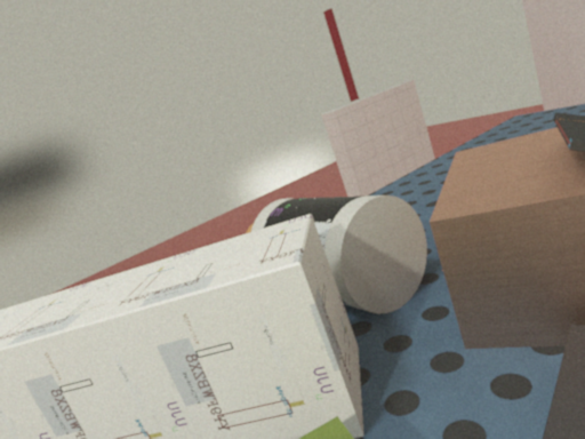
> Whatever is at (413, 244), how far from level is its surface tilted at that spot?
90 deg
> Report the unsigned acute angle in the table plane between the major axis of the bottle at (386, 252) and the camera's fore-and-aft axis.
30 deg
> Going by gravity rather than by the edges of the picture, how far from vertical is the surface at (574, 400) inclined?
90 deg
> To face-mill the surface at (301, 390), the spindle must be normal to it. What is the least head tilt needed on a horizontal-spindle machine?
0 deg
